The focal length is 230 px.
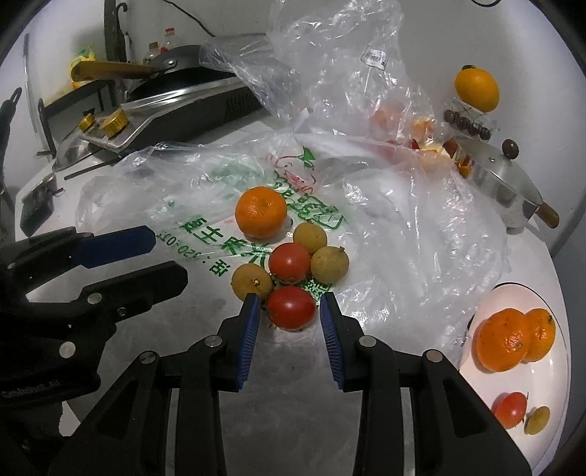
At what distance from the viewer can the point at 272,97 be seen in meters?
0.301

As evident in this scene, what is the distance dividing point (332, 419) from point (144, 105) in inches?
16.91

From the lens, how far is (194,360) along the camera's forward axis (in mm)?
65

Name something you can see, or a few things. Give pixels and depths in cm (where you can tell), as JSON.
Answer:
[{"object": "white plate", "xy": [560, 366]}, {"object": "flattened plastic bag", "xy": [205, 234], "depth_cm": 18.2}, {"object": "steel lidded pot", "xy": [502, 179]}, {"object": "orange", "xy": [477, 90]}, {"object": "longan", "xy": [537, 419]}, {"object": "tomato", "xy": [510, 409]}]

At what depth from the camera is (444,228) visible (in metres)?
0.122

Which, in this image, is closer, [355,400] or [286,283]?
[355,400]

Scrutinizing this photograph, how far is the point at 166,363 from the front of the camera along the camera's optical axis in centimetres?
6.5

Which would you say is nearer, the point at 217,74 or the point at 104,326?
the point at 104,326

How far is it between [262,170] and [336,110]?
119mm

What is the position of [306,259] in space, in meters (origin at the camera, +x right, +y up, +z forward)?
(0.011, -0.012, 0.143)

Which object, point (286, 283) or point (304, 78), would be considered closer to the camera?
point (286, 283)

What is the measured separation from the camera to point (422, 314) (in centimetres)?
10.8

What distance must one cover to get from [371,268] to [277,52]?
267 mm

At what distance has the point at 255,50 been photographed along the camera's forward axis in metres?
0.328

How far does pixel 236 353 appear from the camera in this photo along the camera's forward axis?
0.074 metres

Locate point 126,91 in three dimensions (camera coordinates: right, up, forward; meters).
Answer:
(-0.488, 0.446, 0.435)

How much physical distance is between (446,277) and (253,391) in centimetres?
12.9

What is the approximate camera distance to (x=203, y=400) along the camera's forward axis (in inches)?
1.93
